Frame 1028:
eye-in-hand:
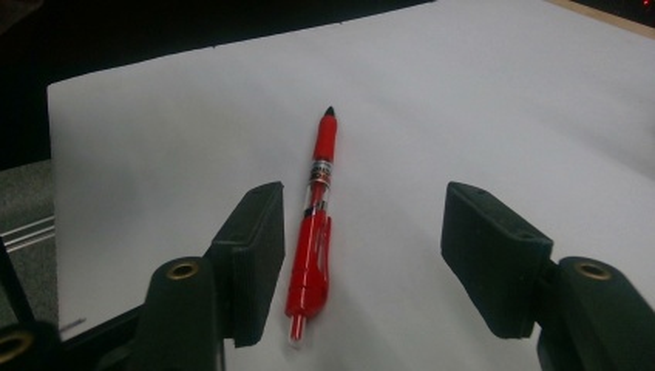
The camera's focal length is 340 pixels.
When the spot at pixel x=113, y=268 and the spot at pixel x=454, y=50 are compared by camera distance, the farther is the spot at pixel x=454, y=50.
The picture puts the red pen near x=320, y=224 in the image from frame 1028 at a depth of 6 in.
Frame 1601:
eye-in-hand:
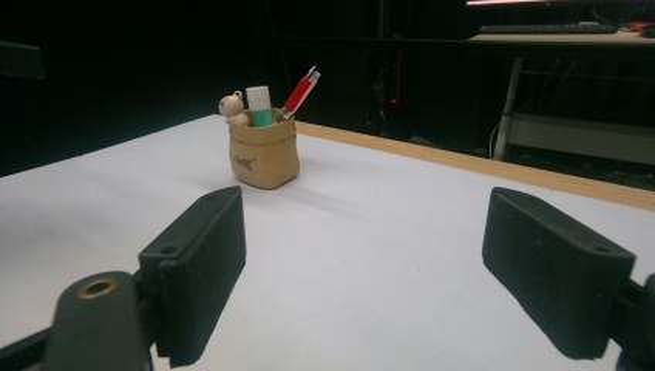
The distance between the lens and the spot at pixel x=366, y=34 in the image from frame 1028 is 13 in.
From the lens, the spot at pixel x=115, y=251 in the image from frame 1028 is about 6 in away.
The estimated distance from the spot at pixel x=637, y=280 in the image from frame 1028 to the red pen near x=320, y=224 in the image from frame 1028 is 5 in.
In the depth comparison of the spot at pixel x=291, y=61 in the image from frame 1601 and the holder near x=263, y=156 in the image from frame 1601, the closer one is the holder near x=263, y=156 in the image from frame 1601.
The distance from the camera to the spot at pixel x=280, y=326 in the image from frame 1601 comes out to 9 in.
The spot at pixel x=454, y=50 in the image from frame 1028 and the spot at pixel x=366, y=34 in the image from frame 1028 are 3 in apart.
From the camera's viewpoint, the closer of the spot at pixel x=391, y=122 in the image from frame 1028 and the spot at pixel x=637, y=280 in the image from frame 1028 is the spot at pixel x=637, y=280 in the image from frame 1028.
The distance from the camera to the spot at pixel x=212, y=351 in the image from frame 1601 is 8 in.
